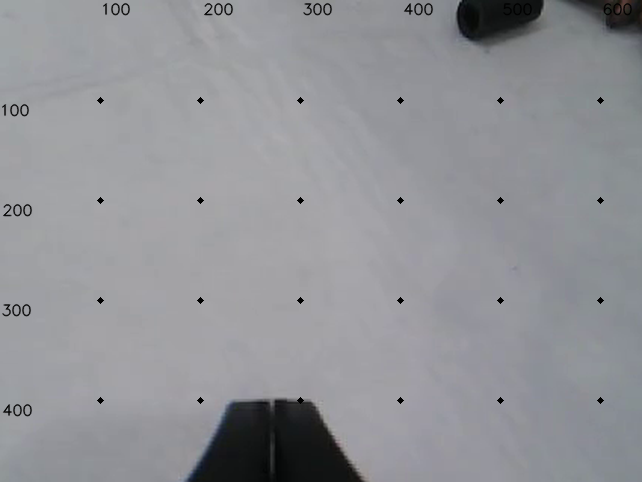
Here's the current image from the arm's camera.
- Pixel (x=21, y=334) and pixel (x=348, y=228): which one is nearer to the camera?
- Pixel (x=21, y=334).
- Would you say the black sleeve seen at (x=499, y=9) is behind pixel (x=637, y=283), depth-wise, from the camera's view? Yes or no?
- Yes.
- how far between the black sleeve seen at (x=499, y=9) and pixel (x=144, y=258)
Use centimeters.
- Approximately 19.7 centimetres.
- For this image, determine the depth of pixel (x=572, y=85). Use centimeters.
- Approximately 33.1 centimetres.
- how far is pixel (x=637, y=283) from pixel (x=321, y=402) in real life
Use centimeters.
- Approximately 12.1 centimetres.
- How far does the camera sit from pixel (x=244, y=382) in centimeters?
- Approximately 22.2 centimetres.
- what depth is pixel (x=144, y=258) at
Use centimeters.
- Approximately 24.6 centimetres.
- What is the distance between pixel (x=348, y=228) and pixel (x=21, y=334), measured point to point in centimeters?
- Approximately 11.4 centimetres.
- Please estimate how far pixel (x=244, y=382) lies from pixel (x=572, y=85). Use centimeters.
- Approximately 20.1 centimetres.
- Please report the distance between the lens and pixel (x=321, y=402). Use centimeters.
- Approximately 22.1 centimetres.
